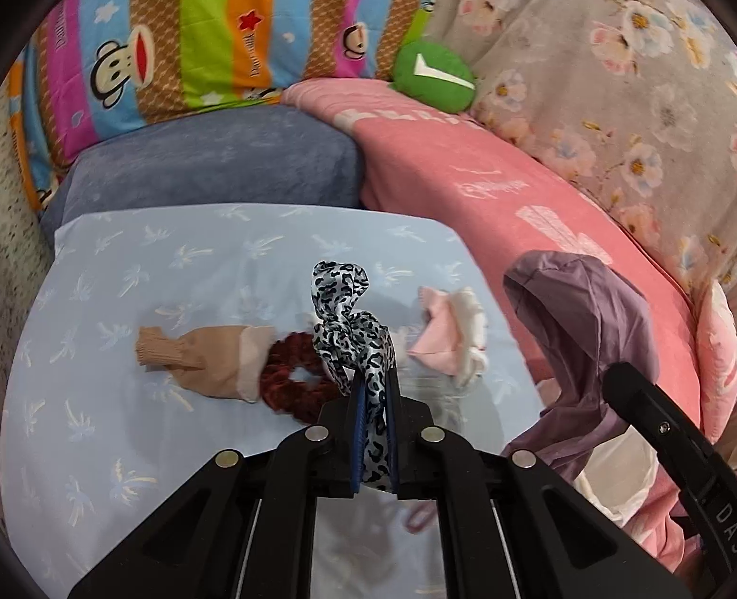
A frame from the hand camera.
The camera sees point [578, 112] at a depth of 643 millimeters.
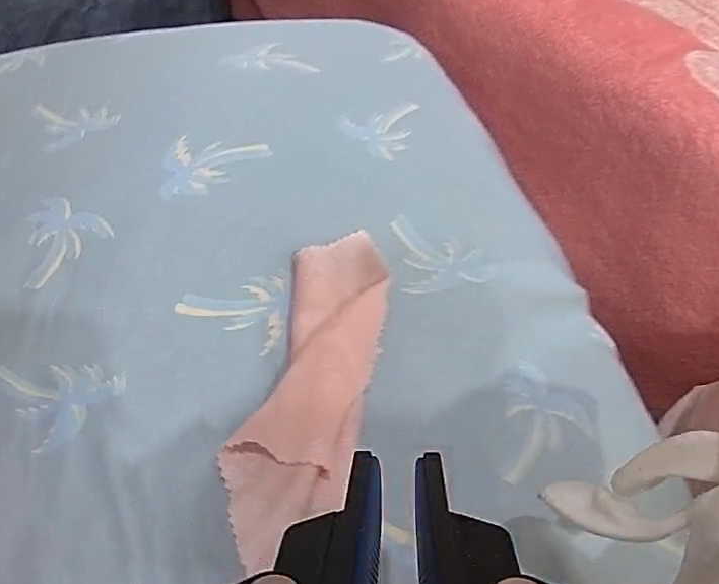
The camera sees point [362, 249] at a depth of 271 millimeters.
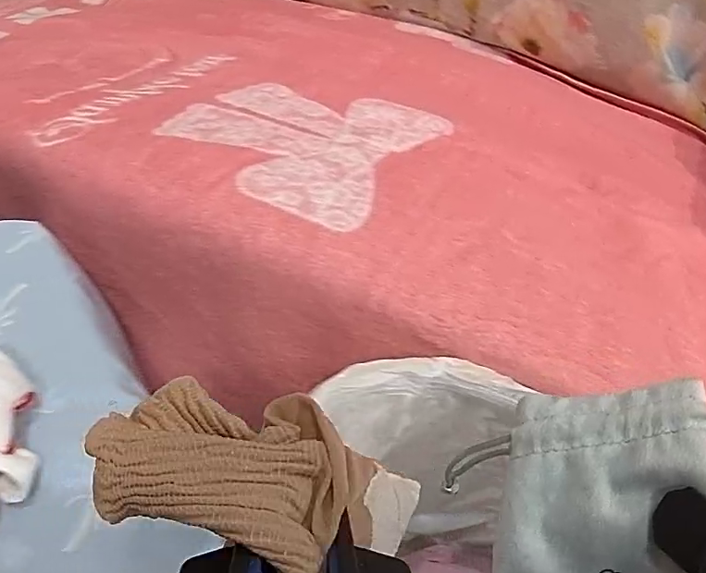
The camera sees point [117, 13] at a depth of 771 millimeters.
